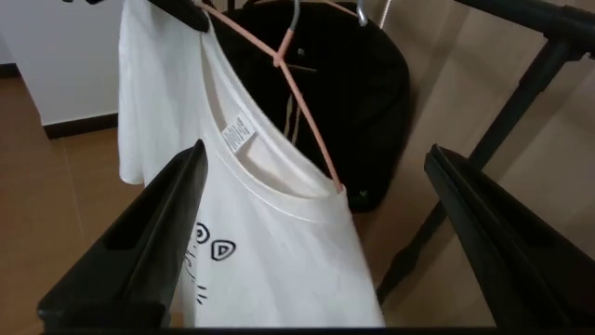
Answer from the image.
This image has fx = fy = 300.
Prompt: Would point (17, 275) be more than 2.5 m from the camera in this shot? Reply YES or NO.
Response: NO

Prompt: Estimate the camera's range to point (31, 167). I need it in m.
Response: 1.485

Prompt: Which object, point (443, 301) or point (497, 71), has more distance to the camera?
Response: point (443, 301)

